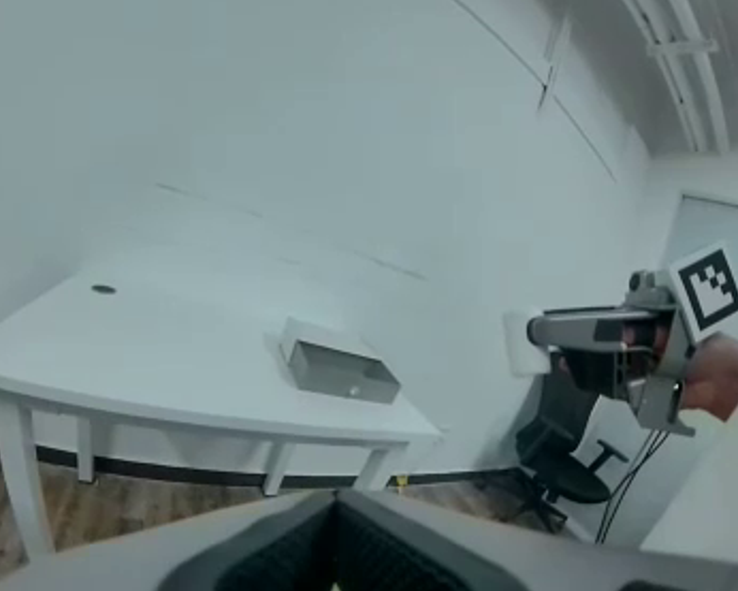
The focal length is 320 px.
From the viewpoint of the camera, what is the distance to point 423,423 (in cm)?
68.1

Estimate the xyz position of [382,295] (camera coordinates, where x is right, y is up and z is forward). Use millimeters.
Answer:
(51, 1, 1186)

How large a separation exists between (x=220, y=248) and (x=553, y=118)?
5.103 feet

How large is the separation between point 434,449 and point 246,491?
988 millimetres

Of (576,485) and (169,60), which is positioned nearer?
(169,60)

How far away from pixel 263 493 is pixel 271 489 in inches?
1.70

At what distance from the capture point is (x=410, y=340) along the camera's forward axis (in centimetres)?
130.3

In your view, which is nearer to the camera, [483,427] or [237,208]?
[237,208]

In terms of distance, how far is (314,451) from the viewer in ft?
4.050

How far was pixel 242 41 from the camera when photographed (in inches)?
30.16

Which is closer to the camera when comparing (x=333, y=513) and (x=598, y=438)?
(x=333, y=513)

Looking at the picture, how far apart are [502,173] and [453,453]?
1.456 m

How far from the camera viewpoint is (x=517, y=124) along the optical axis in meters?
1.275

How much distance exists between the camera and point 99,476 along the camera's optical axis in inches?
31.32

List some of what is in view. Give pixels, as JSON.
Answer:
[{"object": "box", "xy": [340, 368]}]

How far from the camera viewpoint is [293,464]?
3.936 feet

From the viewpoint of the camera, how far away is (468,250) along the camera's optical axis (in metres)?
1.314

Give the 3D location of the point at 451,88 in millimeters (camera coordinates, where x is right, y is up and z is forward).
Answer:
(310, 759, 1097)
